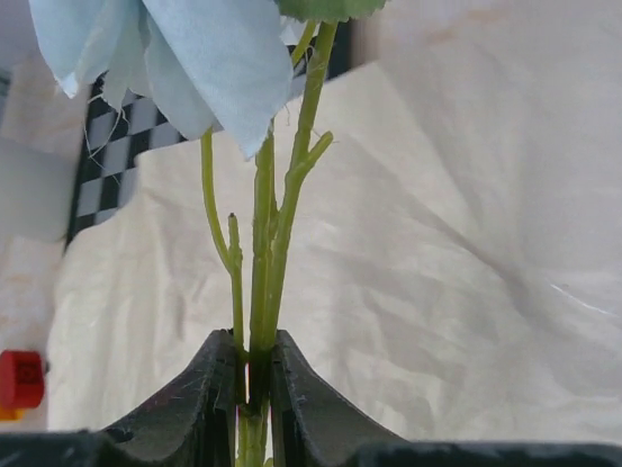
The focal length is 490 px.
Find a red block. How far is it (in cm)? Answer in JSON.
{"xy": [18, 362], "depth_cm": 50.0}
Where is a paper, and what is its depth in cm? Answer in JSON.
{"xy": [512, 308], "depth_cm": 24.5}
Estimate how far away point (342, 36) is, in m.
0.329
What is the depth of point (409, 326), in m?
0.268
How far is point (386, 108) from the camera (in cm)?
29.6
